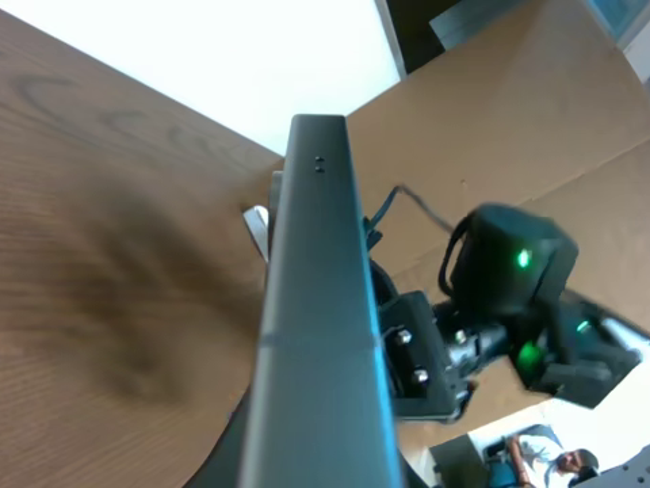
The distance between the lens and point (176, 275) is 49 cm.
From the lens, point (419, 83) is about 110 cm away.
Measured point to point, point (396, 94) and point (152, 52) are 67 cm apart.
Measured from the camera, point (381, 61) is 98 cm away.
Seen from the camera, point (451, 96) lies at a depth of 107 cm.
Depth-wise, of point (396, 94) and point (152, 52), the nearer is point (152, 52).
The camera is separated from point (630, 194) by 94 cm.
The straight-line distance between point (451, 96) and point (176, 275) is 84 cm.
